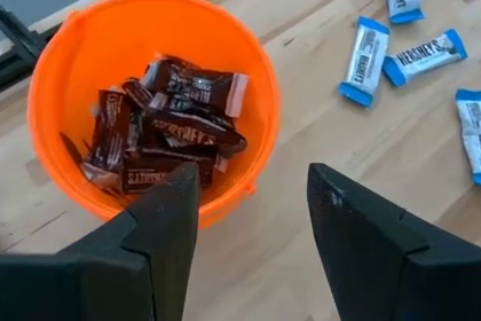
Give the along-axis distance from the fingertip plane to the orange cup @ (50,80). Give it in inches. Approximately 5.0 inches.
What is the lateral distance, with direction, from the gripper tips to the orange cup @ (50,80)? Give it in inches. Roughly 4.6 inches left.
